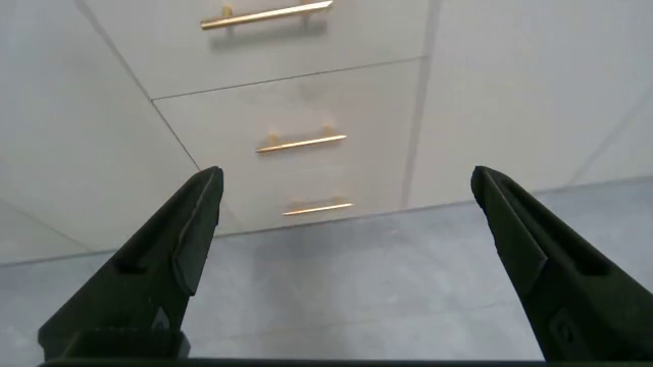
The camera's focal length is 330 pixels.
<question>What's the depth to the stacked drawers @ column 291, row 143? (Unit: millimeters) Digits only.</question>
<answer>582</answer>
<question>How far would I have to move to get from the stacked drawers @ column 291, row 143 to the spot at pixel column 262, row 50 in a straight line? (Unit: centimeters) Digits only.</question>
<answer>18.0</answer>
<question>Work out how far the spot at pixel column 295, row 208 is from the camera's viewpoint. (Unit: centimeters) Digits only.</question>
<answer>78.0</answer>
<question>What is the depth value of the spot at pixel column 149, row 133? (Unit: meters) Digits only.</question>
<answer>0.537</answer>
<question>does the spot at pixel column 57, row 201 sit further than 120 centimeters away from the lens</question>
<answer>no</answer>
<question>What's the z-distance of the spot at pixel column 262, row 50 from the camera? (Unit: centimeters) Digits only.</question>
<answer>43.8</answer>
